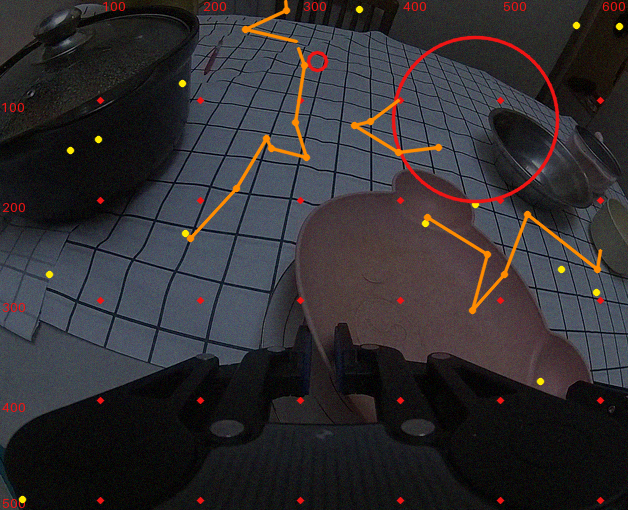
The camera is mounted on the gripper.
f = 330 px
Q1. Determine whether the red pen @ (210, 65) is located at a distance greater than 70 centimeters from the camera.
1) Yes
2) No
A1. 2) No

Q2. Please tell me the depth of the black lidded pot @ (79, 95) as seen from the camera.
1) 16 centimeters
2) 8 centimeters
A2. 1) 16 centimeters

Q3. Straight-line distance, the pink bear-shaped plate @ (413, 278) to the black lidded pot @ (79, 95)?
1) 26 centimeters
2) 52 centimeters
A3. 1) 26 centimeters

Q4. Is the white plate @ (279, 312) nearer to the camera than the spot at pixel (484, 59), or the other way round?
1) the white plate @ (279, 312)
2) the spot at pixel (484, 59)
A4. 1) the white plate @ (279, 312)

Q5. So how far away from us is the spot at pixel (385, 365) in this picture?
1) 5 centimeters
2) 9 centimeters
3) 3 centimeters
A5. 2) 9 centimeters

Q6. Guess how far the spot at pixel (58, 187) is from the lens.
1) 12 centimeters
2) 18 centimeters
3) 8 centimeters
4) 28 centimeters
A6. 2) 18 centimeters

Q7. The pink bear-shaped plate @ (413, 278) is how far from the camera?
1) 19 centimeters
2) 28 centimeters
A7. 1) 19 centimeters

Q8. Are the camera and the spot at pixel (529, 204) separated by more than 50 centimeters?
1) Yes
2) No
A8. 2) No

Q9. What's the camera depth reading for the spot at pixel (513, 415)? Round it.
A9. 5 centimeters.

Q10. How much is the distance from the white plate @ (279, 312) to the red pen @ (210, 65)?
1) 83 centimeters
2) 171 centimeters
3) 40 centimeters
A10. 3) 40 centimeters

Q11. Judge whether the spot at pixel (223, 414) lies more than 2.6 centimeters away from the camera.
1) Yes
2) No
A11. 1) Yes

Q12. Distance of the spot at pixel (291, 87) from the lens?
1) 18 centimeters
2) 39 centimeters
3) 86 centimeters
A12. 2) 39 centimeters

